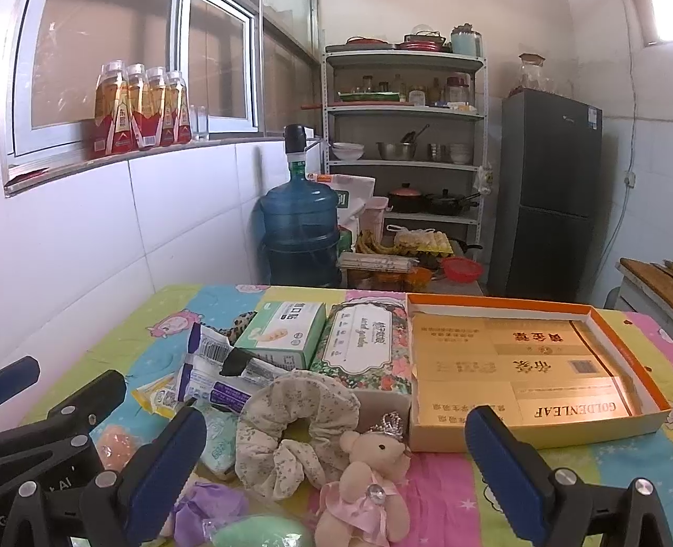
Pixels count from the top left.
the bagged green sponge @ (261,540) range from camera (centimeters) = 13
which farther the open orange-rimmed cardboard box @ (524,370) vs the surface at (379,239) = surface at (379,239)
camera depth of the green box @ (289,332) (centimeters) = 28
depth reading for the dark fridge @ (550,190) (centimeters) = 157
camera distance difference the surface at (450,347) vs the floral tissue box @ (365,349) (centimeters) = 9
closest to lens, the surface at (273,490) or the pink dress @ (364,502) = pink dress @ (364,502)
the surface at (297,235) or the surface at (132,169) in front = surface at (132,169)
